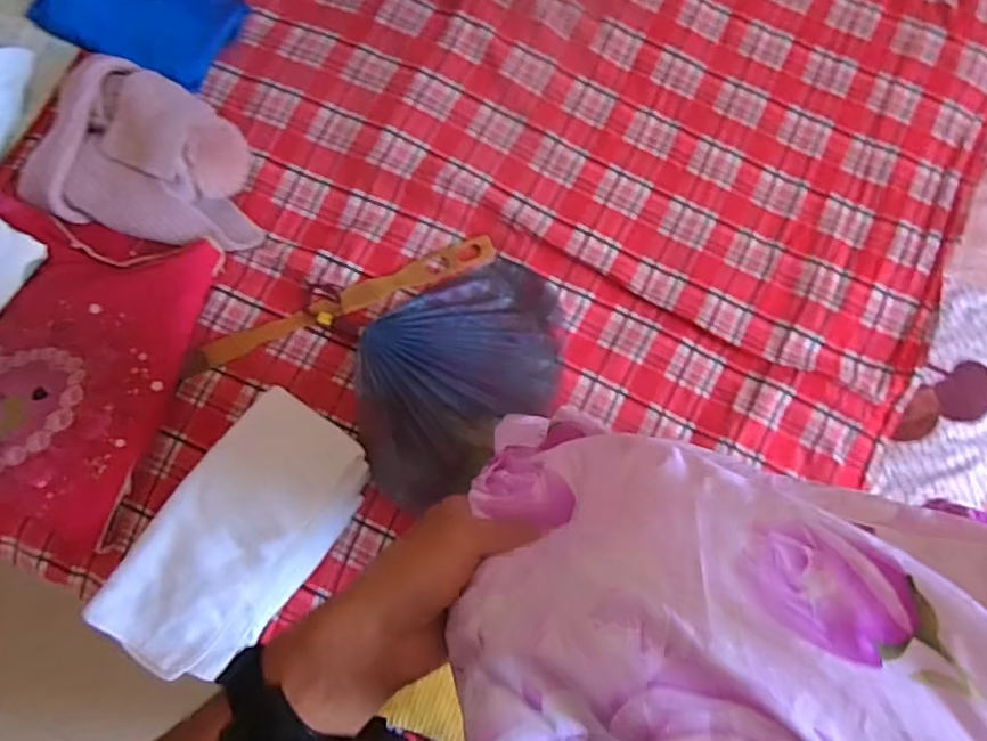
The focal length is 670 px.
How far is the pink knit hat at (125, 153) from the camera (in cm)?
95.2
